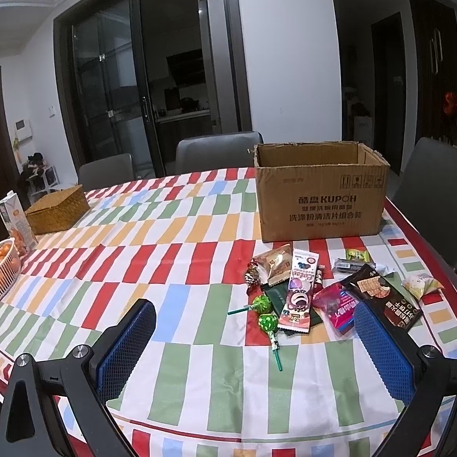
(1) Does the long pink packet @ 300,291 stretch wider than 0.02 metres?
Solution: yes
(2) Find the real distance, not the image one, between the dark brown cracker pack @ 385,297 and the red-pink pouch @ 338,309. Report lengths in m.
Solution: About 0.077 metres, straight-line.
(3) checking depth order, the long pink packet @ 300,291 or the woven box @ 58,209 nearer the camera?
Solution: The long pink packet is closer.
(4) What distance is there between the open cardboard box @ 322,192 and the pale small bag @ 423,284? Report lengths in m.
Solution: My estimate is 0.218 metres.
